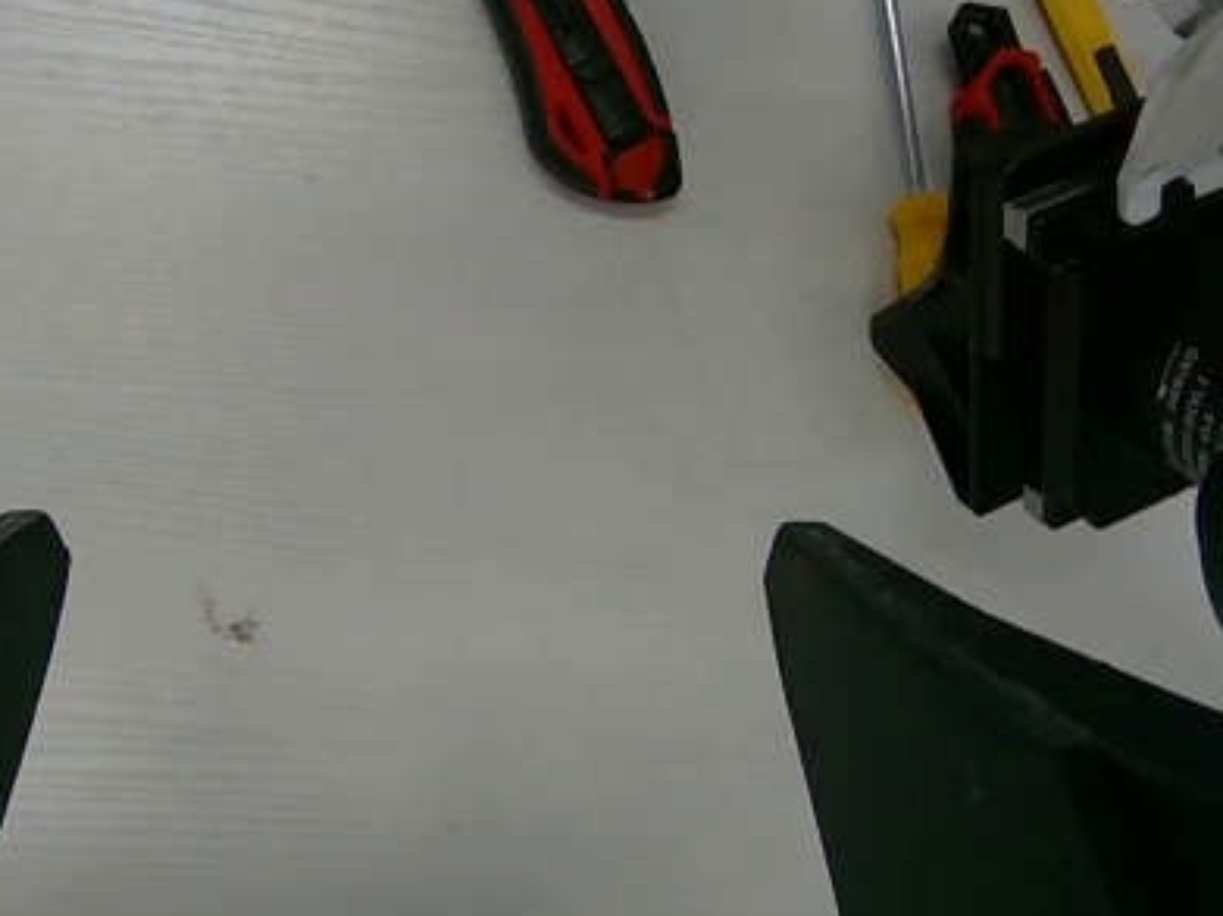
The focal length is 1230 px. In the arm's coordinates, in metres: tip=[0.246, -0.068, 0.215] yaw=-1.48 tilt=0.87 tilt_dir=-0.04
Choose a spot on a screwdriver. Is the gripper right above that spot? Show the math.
Screwdriver: at (921, 211)
Going straight down, the gripper lands at: (334, 447)
Error right in the image ≈ 0.170 m
Error up in the image ≈ 0.069 m
Image right, in the arm's axes = (cos(yaw), sin(yaw)) = (cos(-1.48), sin(-1.48)) = (0.091, -0.996)
Image up, in the arm's axes = (-sin(yaw), cos(yaw)) = (0.996, 0.091)
Move = error right × image right + error up × image up = 0.170 × (0.091, -0.996) + 0.069 × (0.996, 0.091) = (0.084, -0.163) m
New position = tip + move = (0.246, -0.068) + (0.084, -0.163) = (0.330, -0.231) m
Distance to move = √(0.084² + (-0.163)²) = 0.183 m
Lined up (within 0.02 m)? 0.183 ≥ 0.02, so no
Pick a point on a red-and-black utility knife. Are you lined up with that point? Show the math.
Red-and-black utility knife: at (586, 79)
Going straight down, the gripper lands at: (334, 447)
Error right in the image ≈ 0.066 m
Error up in the image ≈ 0.101 m
Image right, in the arm's axes = (cos(yaw), sin(yaw)) = (cos(-1.48), sin(-1.48)) = (0.091, -0.996)
Image up, in the arm's axes = (-sin(yaw), cos(yaw)) = (0.996, 0.091)
Move = error right × image right + error up × image up = 0.066 × (0.091, -0.996) + 0.101 × (0.996, 0.091) = (0.107, -0.057) m
New position = tip + move = (0.246, -0.068) + (0.107, -0.057) = (0.353, -0.125) m
Distance to move = √(0.107² + (-0.057)²) = 0.121 m
Lined up (within 0.02 m)? 0.121 ≥ 0.02, so no
